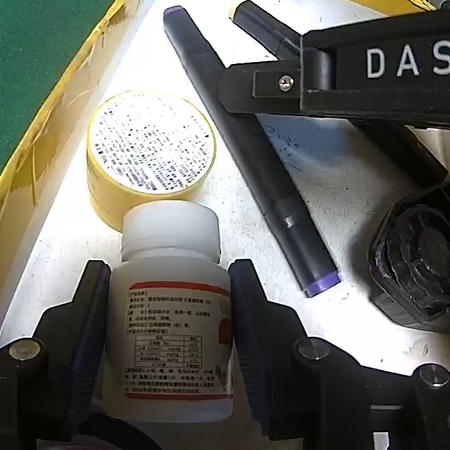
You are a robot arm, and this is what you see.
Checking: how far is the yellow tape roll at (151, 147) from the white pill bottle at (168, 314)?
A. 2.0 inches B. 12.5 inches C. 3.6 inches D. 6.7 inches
A
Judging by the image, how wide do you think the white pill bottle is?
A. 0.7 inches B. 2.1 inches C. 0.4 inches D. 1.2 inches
D
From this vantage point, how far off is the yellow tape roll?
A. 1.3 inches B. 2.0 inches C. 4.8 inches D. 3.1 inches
C
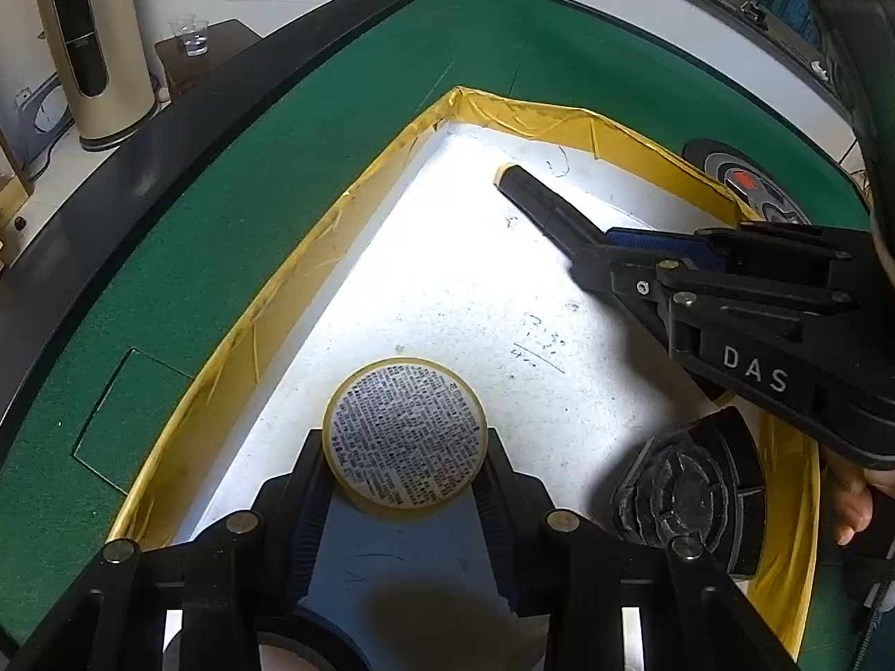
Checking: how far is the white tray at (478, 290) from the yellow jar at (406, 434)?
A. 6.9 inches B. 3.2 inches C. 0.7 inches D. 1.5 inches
B
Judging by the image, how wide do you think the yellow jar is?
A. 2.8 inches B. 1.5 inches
B
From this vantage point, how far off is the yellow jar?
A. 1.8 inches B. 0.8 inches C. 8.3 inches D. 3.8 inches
D
